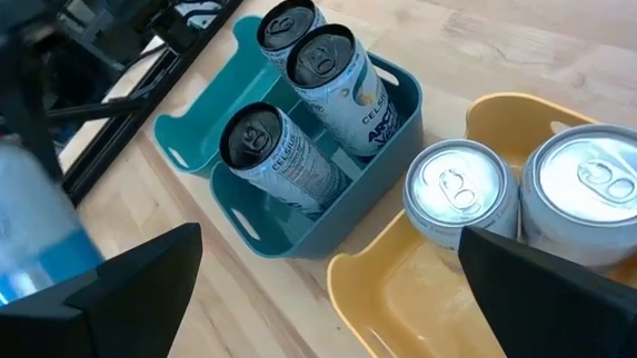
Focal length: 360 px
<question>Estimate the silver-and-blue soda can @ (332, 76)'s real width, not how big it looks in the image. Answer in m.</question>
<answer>approx. 0.052 metres</answer>
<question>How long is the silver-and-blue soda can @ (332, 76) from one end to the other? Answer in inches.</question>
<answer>approx. 4.3 inches</answer>
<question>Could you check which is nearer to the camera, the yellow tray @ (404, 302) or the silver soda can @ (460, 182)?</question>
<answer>the silver soda can</answer>
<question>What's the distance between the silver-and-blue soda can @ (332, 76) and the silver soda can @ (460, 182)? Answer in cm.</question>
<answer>approx. 10.6 centimetres</answer>
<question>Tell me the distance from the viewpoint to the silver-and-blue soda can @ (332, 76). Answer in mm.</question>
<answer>approx. 243 millimetres</answer>
